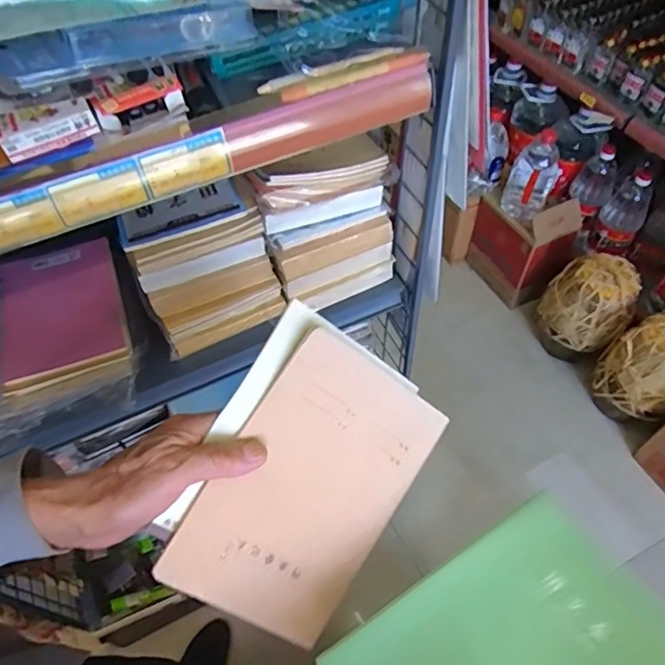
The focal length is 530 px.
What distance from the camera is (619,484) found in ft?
4.64

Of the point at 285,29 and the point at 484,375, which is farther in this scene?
the point at 484,375

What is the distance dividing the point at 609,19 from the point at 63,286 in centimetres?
152.5

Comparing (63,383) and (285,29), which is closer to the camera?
(285,29)

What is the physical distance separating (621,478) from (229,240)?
130.0 cm

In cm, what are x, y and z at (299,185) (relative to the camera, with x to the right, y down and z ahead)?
(-3.7, -16.3, 59.5)

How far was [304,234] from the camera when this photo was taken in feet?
2.10

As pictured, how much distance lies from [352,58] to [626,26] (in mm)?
1367

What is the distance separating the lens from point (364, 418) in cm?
39.6

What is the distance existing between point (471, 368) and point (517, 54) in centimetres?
97.4

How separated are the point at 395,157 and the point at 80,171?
35.5cm

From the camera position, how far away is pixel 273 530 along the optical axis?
1.244 ft

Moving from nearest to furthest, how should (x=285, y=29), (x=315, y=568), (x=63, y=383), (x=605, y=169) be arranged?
(x=315, y=568)
(x=285, y=29)
(x=63, y=383)
(x=605, y=169)

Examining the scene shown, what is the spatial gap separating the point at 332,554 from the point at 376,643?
6.8cm

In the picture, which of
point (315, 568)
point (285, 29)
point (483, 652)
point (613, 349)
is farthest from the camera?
point (613, 349)

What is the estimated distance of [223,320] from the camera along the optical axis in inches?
25.48

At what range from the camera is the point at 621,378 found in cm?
136.3

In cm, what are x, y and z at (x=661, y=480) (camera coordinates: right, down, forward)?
(84.9, 38.3, 138.0)

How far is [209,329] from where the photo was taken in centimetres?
64.7

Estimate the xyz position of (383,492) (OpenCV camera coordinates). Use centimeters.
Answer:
(3.9, 12.4, 40.6)

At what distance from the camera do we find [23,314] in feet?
2.20

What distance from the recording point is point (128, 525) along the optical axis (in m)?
0.33
